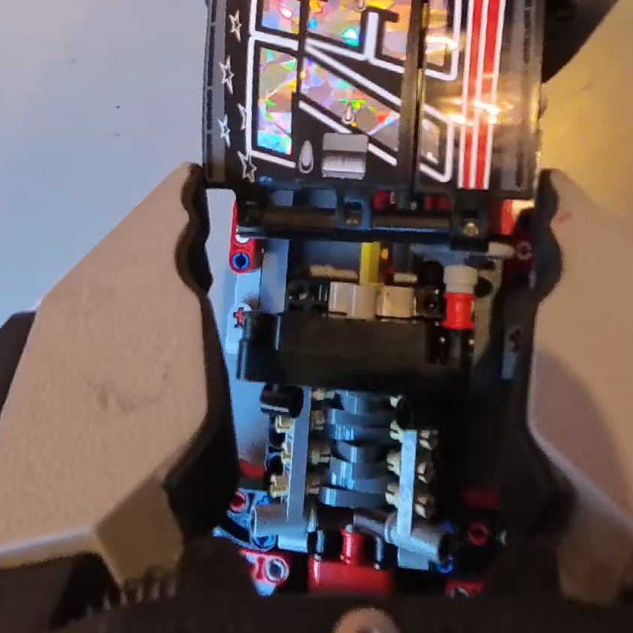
> Which one is closer to the lens, the spot at (x=627, y=100) or the spot at (x=127, y=4), in this image?
The spot at (x=627, y=100).
> Depth check: which is nearer the camera, the spot at (x=410, y=152) or the spot at (x=94, y=381)?
The spot at (x=94, y=381).
> What distance separates the spot at (x=90, y=323) from the camera?
9.2 cm.
> How far is the spot at (x=133, y=439) from me, looking through this camera?
7.6 cm.
> Estimate the distance between the camera and the spot at (x=138, y=551).
7.3 cm.
